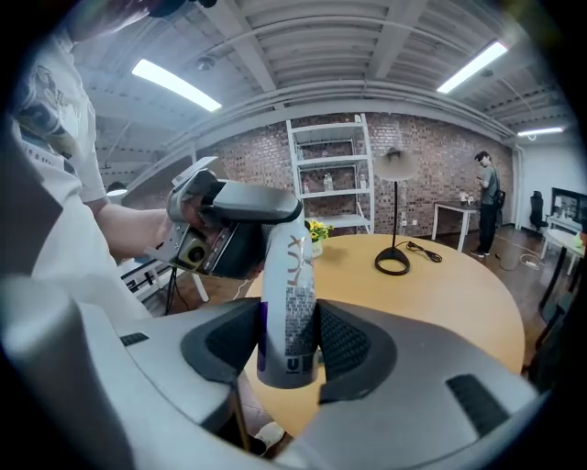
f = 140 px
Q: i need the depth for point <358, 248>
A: Around 68.9 centimetres.
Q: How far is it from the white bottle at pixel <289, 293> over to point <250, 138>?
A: Around 291.2 centimetres.
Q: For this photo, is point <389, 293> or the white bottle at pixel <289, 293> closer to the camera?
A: The white bottle at pixel <289, 293>.
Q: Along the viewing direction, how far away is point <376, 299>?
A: Around 34.6 centimetres.
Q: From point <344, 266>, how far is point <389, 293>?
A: Around 21.7 centimetres.
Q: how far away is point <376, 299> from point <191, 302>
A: Around 197.5 centimetres.
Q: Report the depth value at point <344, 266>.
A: Around 55.3 centimetres.
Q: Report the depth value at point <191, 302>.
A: Around 139.7 centimetres.
